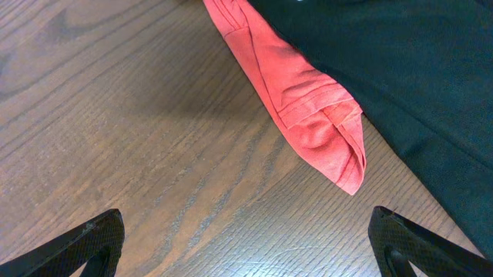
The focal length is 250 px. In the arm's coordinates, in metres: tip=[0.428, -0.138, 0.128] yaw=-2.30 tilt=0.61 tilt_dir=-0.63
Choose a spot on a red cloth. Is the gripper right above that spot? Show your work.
Red cloth: at (309, 100)
Where the gripper would land: (255, 201)
Gap right in the picture ≈ 0.047 m
Gap up in the picture ≈ 0.087 m
Picture right, in the arm's axes = (cos(yaw), sin(yaw)) = (cos(-2.30), sin(-2.30)) = (-0.666, -0.746)
Picture up, in the arm's axes = (-sin(yaw), cos(yaw)) = (0.746, -0.666)
Move = gap right × picture right + gap up × picture up = 0.047 × (-0.666, -0.746) + 0.087 × (0.746, -0.666) = (0.034, -0.093) m
New position = tip + move = (0.428, -0.138) + (0.034, -0.093) = (0.462, -0.231) m
Length of the move = √(0.034² + (-0.093)²) = 0.099 m
Lined up (within 0.02 m)? 0.099 ≥ 0.02, so no
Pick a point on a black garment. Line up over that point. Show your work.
Black garment: at (400, 62)
Where the gripper would land: (255, 201)
Gap right in the picture ≈ 0.133 m
Gap up in the picture ≈ 0.124 m
Picture right, in the arm's axes = (cos(yaw), sin(yaw)) = (cos(-2.30), sin(-2.30)) = (-0.666, -0.746)
Picture up, in the arm's axes = (-sin(yaw), cos(yaw)) = (0.746, -0.666)
Move = gap right × picture right + gap up × picture up = 0.133 × (-0.666, -0.746) + 0.124 × (0.746, -0.666) = (0.004, -0.182) m
New position = tip + move = (0.428, -0.138) + (0.004, -0.182) = (0.432, -0.320) m
Length of the move = √(0.004² + (-0.182)²) = 0.182 m
Lined up before moving (within 0.02 m)? 0.182 ≥ 0.02, so no
